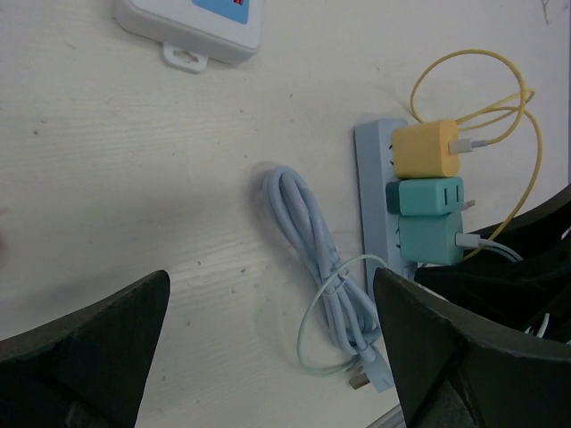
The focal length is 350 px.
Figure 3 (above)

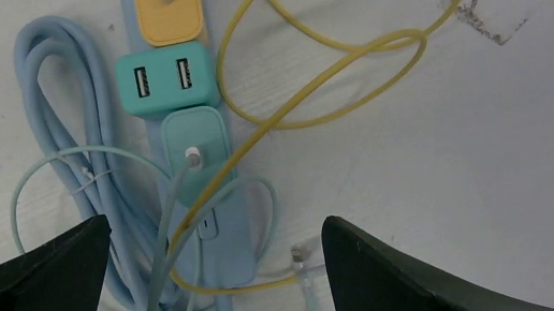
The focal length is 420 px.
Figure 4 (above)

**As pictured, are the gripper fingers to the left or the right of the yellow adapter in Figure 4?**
right

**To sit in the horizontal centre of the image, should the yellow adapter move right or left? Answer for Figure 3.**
left

